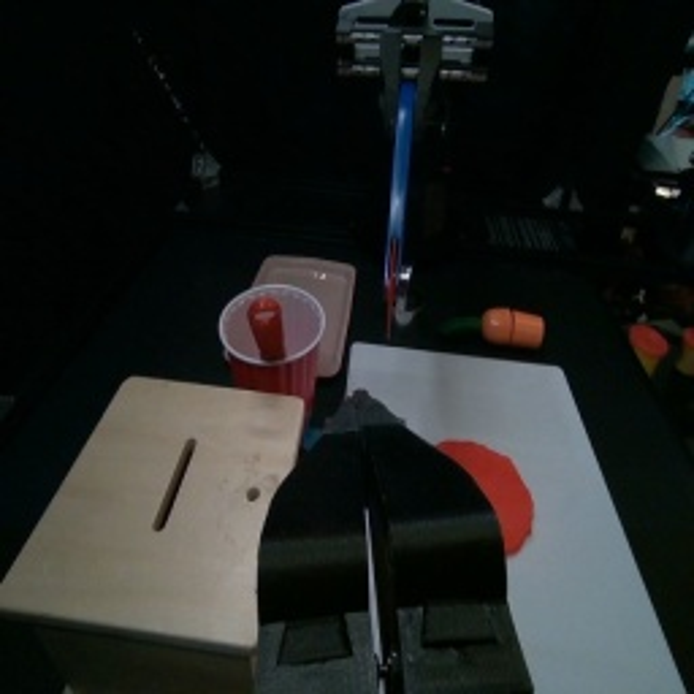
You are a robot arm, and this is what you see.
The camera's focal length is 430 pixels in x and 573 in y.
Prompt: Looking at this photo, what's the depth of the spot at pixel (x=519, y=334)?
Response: 49.9 centimeters

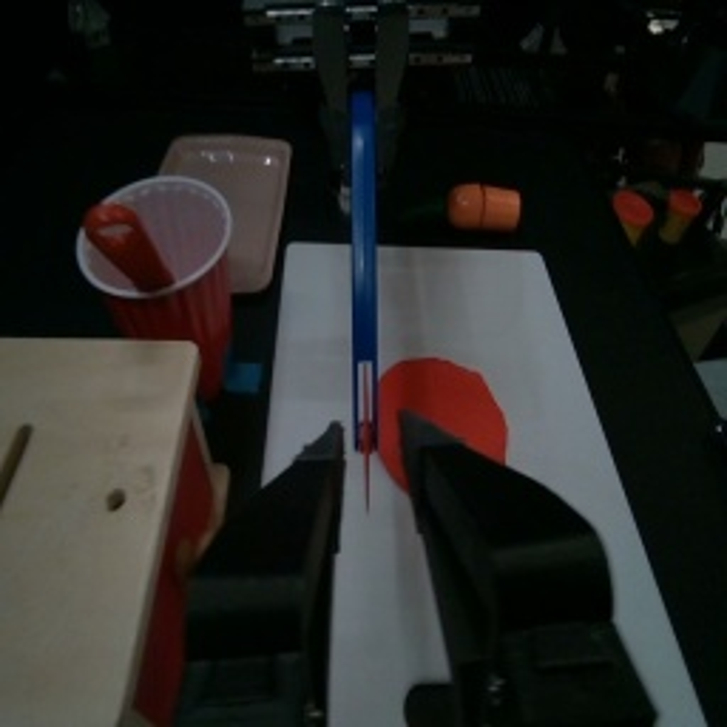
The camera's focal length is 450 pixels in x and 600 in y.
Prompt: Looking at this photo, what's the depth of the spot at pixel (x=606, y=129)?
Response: 57.8 centimeters

